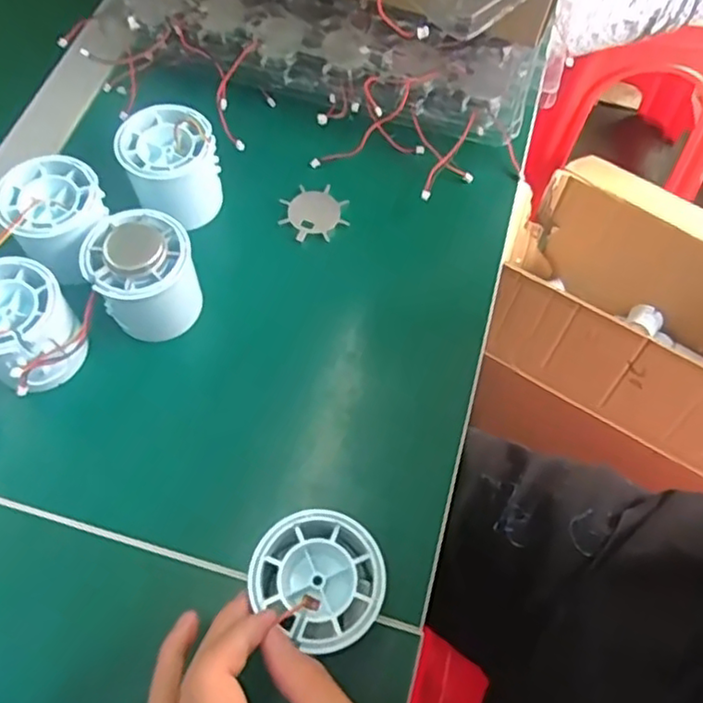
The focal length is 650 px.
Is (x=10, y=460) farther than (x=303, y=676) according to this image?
Yes

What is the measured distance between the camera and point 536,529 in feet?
1.37

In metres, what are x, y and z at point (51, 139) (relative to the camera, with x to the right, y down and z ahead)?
(-0.209, -0.148, 0.453)

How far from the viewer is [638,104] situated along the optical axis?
1.37 m

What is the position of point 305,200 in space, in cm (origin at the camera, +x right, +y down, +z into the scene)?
(-2.9, -9.6, 41.2)

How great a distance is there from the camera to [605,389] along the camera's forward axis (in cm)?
80.3

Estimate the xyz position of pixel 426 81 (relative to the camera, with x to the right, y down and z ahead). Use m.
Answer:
(0.049, -0.174, 0.419)

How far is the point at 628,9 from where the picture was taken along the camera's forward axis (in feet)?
2.65

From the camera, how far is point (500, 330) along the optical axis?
33.19 inches

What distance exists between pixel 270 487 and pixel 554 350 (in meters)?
0.50

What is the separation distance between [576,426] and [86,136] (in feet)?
2.21

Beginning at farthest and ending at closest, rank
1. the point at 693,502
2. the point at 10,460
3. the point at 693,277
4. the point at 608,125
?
1. the point at 608,125
2. the point at 693,277
3. the point at 693,502
4. the point at 10,460

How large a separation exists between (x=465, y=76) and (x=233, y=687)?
1.212 feet

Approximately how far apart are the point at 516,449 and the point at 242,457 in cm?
20.0

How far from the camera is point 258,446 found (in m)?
0.44

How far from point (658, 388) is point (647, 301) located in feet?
1.20

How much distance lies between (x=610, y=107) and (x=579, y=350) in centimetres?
86.3

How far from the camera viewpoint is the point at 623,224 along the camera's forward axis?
101.3 cm

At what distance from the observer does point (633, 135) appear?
56.42 inches

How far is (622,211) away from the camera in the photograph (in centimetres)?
100.6

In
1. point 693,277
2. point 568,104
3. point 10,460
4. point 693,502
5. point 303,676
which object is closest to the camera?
point 303,676

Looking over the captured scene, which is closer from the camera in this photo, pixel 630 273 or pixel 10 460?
pixel 10 460

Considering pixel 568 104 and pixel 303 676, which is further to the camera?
pixel 568 104
